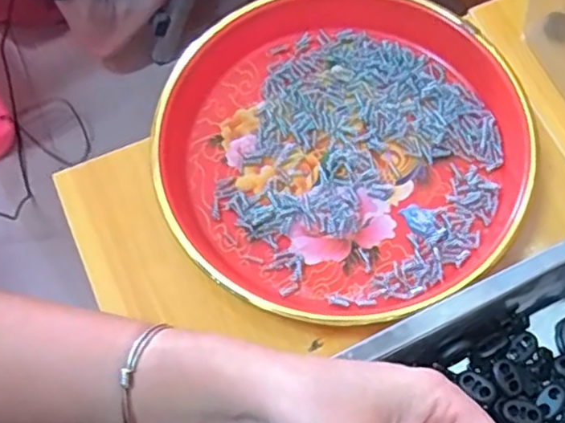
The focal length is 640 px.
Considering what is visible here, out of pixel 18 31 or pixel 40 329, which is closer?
pixel 40 329

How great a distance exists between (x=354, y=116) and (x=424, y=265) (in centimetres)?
11.0

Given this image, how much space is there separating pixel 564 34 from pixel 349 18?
151 mm

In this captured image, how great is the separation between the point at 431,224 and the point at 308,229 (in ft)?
0.245

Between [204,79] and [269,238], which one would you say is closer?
[269,238]

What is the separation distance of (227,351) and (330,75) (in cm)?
22.6

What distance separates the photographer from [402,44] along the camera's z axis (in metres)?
0.440

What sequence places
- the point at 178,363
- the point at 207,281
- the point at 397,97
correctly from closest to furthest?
1. the point at 178,363
2. the point at 207,281
3. the point at 397,97

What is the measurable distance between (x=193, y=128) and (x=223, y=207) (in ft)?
0.190

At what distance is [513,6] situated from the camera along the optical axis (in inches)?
18.44

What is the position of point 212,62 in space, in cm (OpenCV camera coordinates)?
(-4.4, -9.4, 42.8)

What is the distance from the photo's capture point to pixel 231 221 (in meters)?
0.394

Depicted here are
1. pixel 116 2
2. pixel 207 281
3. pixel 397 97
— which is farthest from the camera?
pixel 116 2

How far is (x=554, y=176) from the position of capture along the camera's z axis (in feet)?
1.319

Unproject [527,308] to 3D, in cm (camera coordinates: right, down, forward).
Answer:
(14.0, 5.5, 35.6)

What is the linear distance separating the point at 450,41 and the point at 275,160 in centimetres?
14.4

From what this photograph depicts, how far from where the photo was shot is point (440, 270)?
0.370 metres

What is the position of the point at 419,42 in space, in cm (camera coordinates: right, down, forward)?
(9.3, -11.3, 44.2)

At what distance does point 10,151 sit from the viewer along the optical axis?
102.1cm

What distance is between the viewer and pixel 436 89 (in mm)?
424

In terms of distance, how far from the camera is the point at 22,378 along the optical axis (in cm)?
28.4

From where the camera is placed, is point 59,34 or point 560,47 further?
point 59,34

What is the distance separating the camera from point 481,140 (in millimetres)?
408
